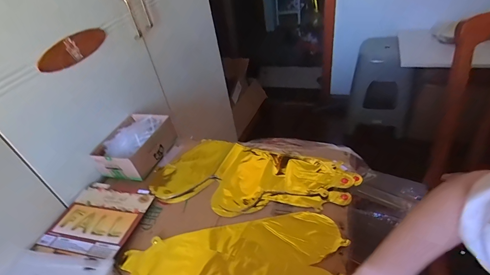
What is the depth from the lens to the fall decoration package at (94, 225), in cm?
59.4
